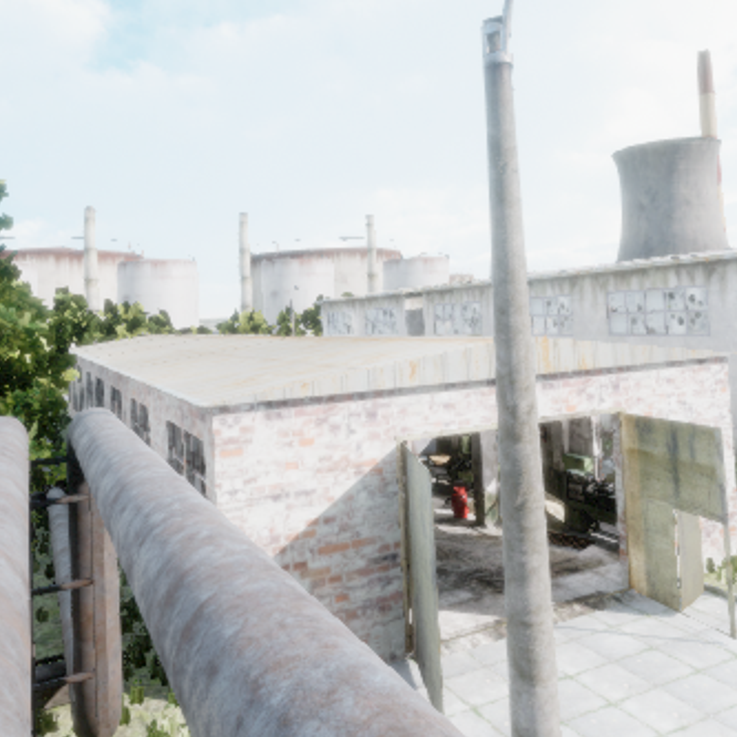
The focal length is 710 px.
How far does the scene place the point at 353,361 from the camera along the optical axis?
14537 mm

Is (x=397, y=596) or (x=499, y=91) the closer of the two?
(x=499, y=91)

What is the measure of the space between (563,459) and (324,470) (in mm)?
11555

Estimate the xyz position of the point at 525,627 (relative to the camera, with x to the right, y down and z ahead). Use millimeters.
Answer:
(1360, 2204, 6460)

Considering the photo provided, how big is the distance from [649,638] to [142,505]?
1278 cm

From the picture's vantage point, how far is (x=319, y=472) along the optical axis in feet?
42.2

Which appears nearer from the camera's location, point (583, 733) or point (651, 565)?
point (583, 733)

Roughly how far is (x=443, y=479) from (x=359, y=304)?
33016 mm

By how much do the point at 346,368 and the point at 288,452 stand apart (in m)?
2.02

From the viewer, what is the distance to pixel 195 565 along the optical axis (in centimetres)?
296

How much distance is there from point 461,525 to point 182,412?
1031 cm

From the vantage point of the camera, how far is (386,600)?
1357 cm

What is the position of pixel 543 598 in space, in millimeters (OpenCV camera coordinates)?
(1516, 1959, 6440)

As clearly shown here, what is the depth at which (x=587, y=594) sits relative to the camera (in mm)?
16093

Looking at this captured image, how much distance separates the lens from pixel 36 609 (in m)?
17.0

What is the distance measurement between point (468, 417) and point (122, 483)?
399 inches

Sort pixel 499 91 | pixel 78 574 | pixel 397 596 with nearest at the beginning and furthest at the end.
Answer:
pixel 499 91 → pixel 78 574 → pixel 397 596

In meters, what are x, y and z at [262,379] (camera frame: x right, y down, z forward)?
(-2.09, 0.15, 13.97)

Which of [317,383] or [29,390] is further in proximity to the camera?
[317,383]

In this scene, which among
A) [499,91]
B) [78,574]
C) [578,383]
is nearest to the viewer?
[499,91]

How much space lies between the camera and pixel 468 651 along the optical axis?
45.8 ft

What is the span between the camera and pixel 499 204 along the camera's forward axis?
625 cm

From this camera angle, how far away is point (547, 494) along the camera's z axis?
72.7ft
